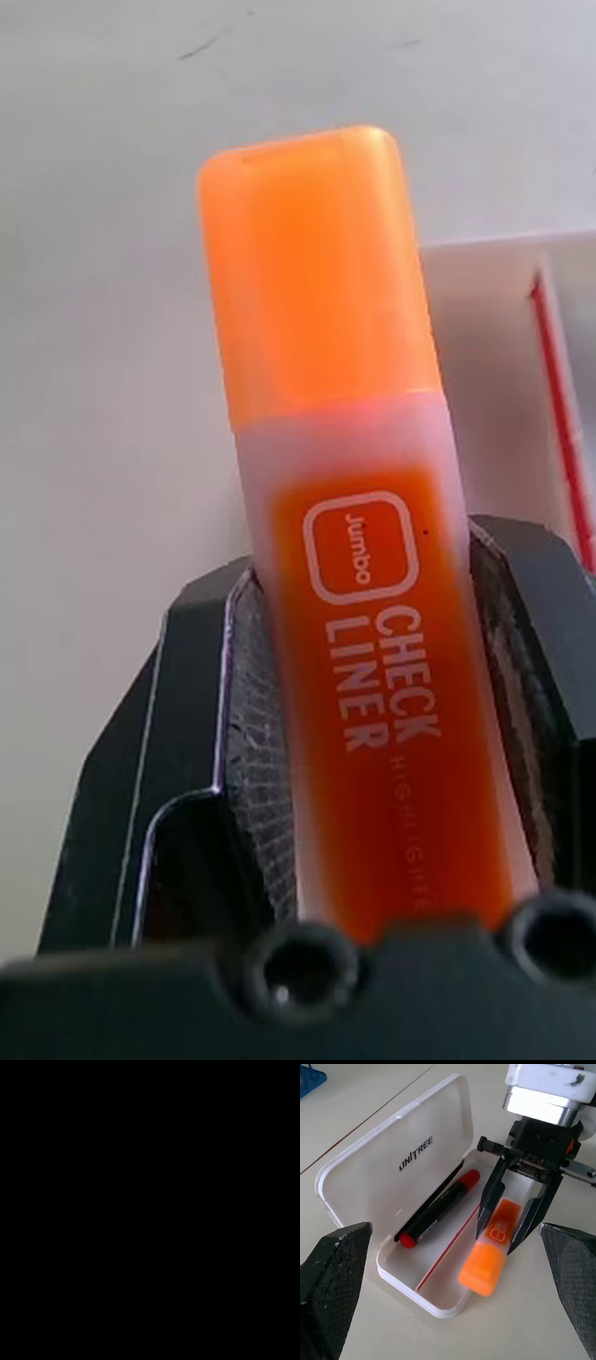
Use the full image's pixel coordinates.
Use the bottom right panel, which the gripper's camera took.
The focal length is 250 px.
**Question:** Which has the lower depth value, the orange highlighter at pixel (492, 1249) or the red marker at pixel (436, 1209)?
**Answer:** It's the orange highlighter.

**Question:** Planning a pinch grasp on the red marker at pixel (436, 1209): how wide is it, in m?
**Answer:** I'd estimate 0.018 metres.

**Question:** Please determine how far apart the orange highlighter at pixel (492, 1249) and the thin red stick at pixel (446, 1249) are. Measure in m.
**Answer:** 0.058 metres

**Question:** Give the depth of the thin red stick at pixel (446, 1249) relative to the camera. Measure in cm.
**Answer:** Looks like 23.3 centimetres.

